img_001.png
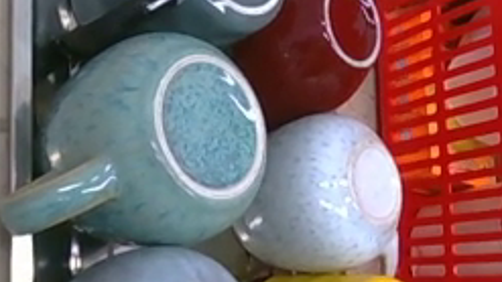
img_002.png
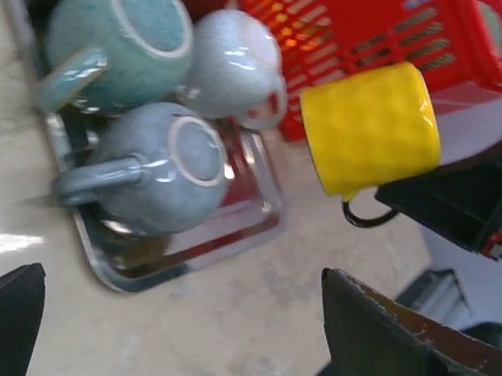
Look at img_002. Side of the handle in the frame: left.
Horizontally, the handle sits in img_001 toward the left.
